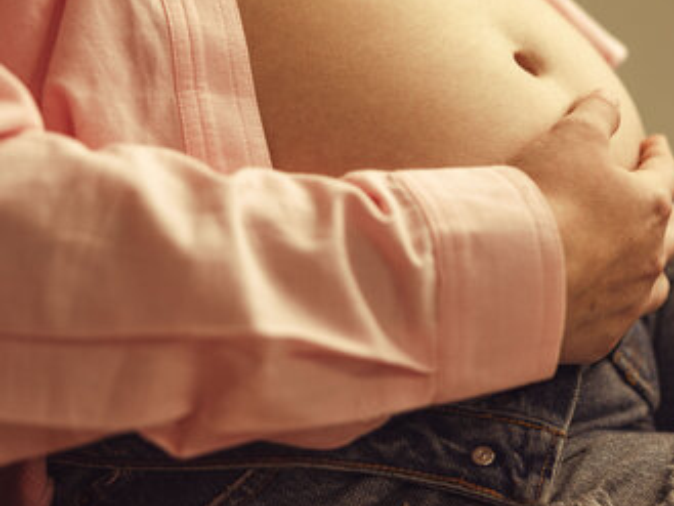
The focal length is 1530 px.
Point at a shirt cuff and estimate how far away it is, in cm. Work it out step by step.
Location: (492, 277)
Edge pixels: (476, 169), (507, 388)
Span in the image = sqrt((507 - 476)^2 + (388 - 169)^2) = 221 px
Physical span: about 11.0 cm
Distance from the camera = focal length * physical span / span in the image = 1530 * 11.0 / 221 = 76.2 cm
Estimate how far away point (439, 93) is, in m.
0.871
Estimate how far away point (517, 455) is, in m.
0.796
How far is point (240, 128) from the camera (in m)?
0.837
